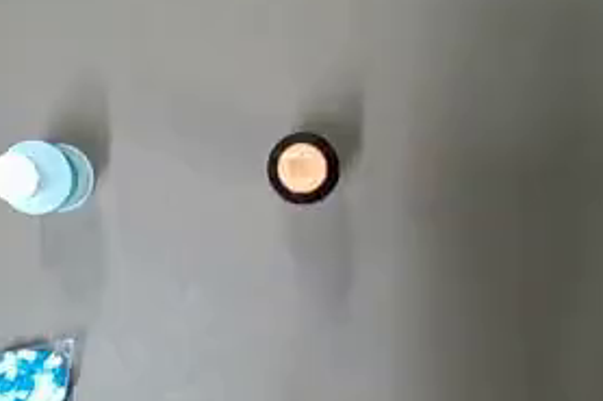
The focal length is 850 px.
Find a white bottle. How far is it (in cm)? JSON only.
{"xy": [40, 178], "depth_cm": 50.7}
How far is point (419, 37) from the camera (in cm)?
57.8
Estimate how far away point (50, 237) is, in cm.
59.9
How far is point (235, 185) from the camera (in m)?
0.592
